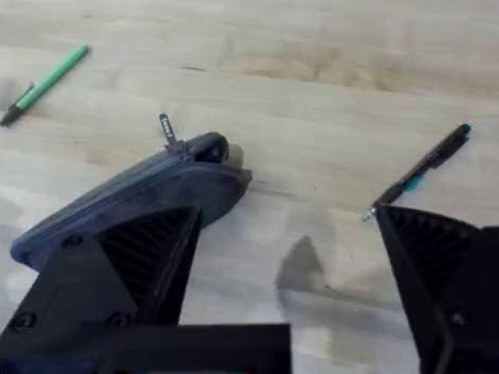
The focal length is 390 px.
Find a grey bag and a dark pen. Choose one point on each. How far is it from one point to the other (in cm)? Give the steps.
Grey bag: pixel (184, 177), depth ≈ 35.8 cm
Dark pen: pixel (454, 141), depth ≈ 39.4 cm
Difference across the image ≈ 26.6 cm
Depth difference = 39.4 - 35.8 = 3.6 cm
Straight-line distance = sqrt(difference across the image^2 + depth difference^2) = sqrt(26.6^2 + 3.6^2) = 26.8 cm
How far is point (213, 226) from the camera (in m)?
0.421
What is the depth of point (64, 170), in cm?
46.5
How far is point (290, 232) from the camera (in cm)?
40.7
